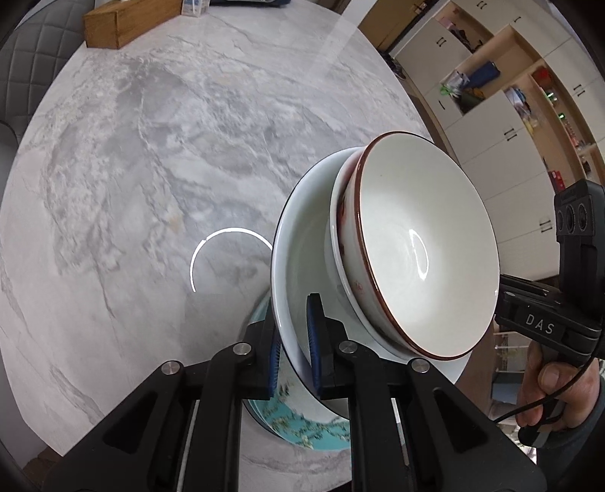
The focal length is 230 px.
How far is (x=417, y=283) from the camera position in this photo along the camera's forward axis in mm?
137

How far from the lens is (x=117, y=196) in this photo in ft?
0.70

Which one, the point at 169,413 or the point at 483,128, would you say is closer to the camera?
the point at 169,413

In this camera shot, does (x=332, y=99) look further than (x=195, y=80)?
Yes

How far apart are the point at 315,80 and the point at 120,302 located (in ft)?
1.62

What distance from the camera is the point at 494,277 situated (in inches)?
4.55

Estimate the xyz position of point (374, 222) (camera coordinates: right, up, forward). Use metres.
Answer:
(0.041, 0.013, 0.131)

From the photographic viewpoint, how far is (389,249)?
0.13 meters

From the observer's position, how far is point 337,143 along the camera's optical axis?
361 mm

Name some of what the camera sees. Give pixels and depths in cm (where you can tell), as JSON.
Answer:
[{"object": "white plate", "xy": [301, 264]}, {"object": "round marble table", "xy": [149, 150], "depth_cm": 24.1}, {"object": "white bowl", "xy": [423, 249], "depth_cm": 14.1}]

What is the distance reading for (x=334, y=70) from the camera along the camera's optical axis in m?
0.44

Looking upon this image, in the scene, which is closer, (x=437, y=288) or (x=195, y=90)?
(x=437, y=288)

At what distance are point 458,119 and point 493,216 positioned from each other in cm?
127.5

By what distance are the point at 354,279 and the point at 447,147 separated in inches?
128.09

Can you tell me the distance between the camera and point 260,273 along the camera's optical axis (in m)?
0.26

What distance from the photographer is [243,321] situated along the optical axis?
0.24 metres

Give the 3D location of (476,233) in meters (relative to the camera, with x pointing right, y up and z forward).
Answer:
(0.116, 0.008, 0.128)

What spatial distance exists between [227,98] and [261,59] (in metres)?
0.16
